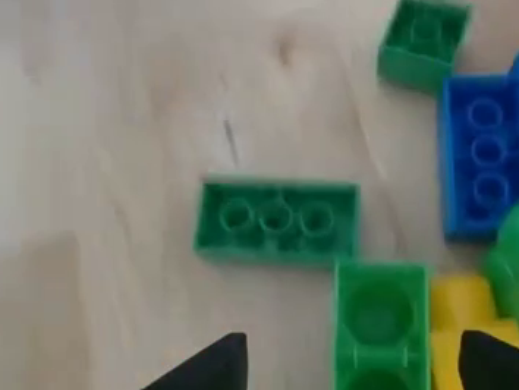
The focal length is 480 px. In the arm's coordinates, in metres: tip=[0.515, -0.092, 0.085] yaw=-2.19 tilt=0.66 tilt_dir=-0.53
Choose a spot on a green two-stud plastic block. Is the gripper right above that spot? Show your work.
Green two-stud plastic block: at (380, 358)
Spot straight below the gripper: (348, 367)
Gap right in the picture ≈ 0.010 m
Gap up in the picture ≈ 0.003 m
Picture right, in the arm's axes = (cos(yaw), sin(yaw)) = (cos(-2.19), sin(-2.19)) = (-0.580, -0.814)
Picture up, in the arm's axes = (-sin(yaw), cos(yaw)) = (0.814, -0.580)
Move = gap right * picture right + gap up * picture up = 0.010 * (-0.580, -0.814) + 0.003 * (0.814, -0.580) = (-0.003, -0.010) m
Target = tip + move = (0.515, -0.092) + (-0.003, -0.010) = (0.512, -0.102) m
Distance to move = sqrt((-0.003)^2 + (-0.010)^2) = 0.010 m
Lined up (within 0.02 m)? 0.010 < 0.02, so yes
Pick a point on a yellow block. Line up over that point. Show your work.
Yellow block: at (464, 308)
Spot straight below the gripper: (348, 367)
Gap right in the picture ≈ 0.040 m
Gap up in the picture ≈ 0.019 m
Picture right, in the arm's axes = (cos(yaw), sin(yaw)) = (cos(-2.19), sin(-2.19)) = (-0.580, -0.814)
Picture up, in the arm's axes = (-sin(yaw), cos(yaw)) = (0.814, -0.580)
Move = gap right * picture right + gap up * picture up = 0.040 * (-0.580, -0.814) + 0.019 * (0.814, -0.580) = (-0.008, -0.044) m
Target = tip + move = (0.515, -0.092) + (-0.008, -0.044) = (0.507, -0.136) m
Distance to move = sqrt((-0.008)^2 + (-0.044)^2) = 0.045 m
Lined up before the move (within 0.02 m)? 0.045 >= 0.02, so no
